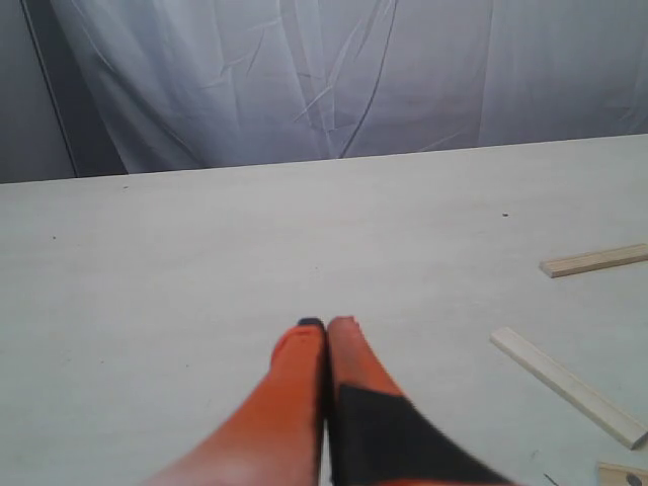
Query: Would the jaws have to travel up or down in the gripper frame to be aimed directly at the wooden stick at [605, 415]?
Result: down
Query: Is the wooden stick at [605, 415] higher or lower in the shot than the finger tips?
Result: lower
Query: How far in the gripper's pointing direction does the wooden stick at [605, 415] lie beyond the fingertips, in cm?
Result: approximately 15.5 centimetres
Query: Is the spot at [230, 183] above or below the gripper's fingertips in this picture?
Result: above
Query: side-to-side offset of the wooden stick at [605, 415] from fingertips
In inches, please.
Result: 7.0 inches right
